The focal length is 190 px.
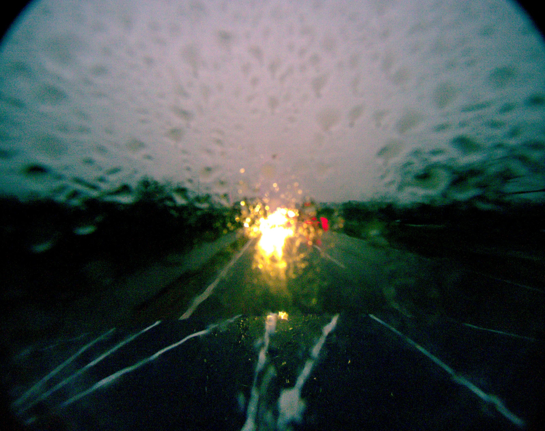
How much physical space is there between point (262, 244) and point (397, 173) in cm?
1326

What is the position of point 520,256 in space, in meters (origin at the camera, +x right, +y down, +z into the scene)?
(13.78, 2.16, 10.70)

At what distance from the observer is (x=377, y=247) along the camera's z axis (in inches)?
388

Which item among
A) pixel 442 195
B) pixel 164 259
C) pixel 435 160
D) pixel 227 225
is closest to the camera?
pixel 164 259

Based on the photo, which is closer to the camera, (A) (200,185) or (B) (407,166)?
(B) (407,166)

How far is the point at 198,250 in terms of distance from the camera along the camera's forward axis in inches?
417

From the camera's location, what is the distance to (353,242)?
1143 cm

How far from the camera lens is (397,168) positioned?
54.2 feet

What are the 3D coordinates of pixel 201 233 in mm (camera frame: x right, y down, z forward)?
(-6365, 1350, 16852)

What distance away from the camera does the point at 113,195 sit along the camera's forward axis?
51.5 meters

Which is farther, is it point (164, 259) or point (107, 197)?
point (107, 197)

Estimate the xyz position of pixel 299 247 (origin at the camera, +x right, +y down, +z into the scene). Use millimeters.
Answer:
(1312, 1499, 9515)

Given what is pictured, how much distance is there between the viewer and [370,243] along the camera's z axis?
1189 cm

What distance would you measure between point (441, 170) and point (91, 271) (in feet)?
70.2

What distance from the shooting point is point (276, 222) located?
2575 centimetres

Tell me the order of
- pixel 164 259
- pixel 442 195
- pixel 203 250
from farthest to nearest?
pixel 442 195
pixel 203 250
pixel 164 259

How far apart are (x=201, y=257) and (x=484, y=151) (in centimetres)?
1973

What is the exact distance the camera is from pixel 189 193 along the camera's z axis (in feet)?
183

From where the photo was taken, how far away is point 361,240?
13514 millimetres

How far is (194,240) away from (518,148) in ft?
81.8

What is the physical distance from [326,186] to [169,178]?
185ft

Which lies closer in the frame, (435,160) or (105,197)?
(435,160)

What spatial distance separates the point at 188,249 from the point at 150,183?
242 ft
